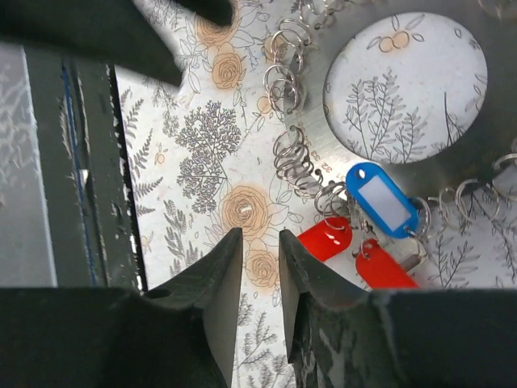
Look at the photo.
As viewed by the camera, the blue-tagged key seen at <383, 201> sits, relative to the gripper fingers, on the right.
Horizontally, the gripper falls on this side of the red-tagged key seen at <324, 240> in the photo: left
